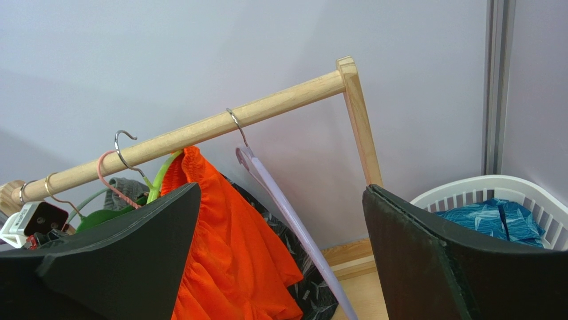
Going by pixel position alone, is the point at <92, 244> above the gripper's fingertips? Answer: No.
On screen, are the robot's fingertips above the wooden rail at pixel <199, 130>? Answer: No.
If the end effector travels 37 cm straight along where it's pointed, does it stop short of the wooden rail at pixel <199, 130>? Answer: no
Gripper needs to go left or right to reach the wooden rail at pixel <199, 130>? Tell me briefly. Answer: In this image, the wooden rail at pixel <199, 130> sits on the gripper's left.
